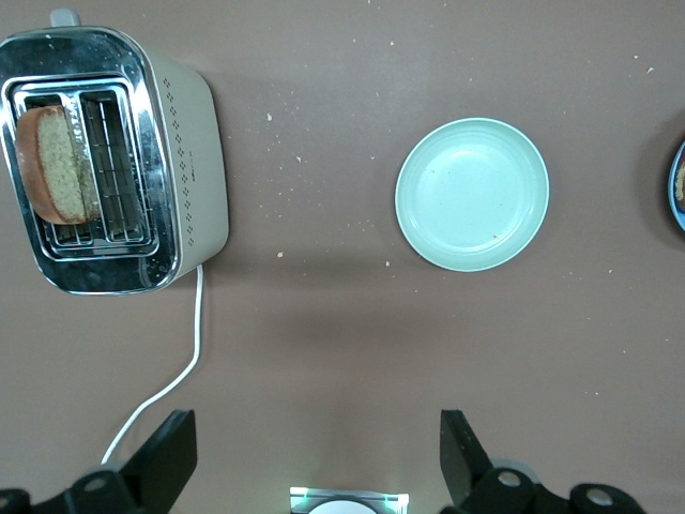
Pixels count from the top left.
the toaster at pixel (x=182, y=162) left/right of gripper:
left
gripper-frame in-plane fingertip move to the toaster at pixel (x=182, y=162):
left 156 millimetres; up 140 millimetres
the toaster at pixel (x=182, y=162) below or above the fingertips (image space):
above
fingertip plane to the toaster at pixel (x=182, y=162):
269 millimetres
